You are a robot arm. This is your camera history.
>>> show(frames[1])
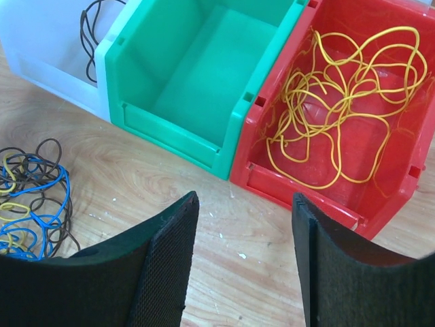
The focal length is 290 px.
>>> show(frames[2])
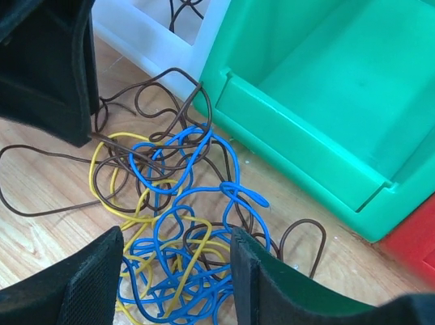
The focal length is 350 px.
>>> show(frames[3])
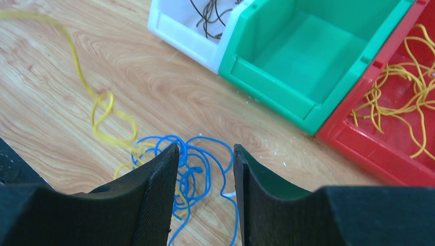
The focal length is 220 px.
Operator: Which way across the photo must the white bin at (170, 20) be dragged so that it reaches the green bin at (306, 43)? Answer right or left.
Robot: right
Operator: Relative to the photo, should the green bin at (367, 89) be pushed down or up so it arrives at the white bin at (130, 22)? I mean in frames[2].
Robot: up
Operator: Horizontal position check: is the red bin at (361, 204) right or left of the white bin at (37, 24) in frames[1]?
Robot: right
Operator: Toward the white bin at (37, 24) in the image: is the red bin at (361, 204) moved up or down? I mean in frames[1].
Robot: up
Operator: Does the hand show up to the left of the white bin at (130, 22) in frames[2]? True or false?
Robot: false
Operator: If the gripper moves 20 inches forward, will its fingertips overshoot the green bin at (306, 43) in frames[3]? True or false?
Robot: true
